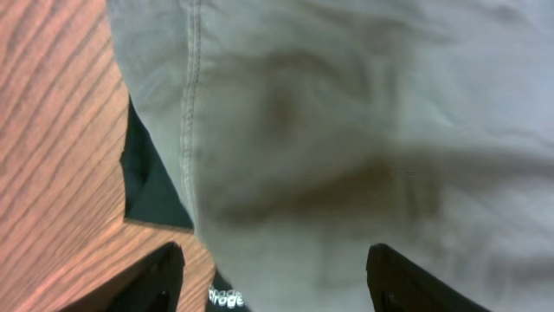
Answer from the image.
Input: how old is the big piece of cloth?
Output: i can't tell its age from a photo.
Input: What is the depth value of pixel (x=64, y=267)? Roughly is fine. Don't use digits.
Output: Twenty-two centimetres.
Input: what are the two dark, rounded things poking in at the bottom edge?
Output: the gripper's fingertips
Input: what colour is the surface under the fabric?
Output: it's a light, pinkish brown.
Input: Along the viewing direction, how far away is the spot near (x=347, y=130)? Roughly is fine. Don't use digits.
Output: Eighteen centimetres.
